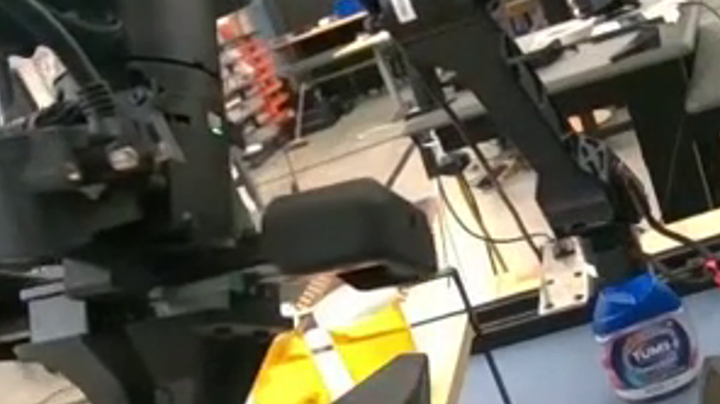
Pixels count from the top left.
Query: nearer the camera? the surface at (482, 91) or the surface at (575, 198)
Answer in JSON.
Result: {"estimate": "surface at (482, 91)"}
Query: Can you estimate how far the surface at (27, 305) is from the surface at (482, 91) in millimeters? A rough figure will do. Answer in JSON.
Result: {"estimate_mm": 361}
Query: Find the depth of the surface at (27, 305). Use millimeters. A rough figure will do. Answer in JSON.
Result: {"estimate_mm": 301}
